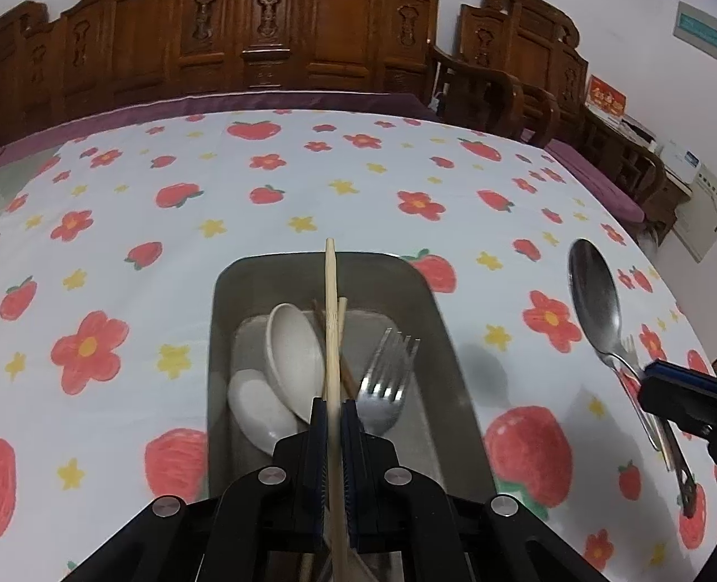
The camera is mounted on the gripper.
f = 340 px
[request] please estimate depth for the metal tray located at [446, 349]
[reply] approx. 17.5 cm
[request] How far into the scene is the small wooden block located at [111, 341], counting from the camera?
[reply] not visible
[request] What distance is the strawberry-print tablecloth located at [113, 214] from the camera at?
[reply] approx. 28.5 cm
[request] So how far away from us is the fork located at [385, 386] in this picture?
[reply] approx. 19.3 cm
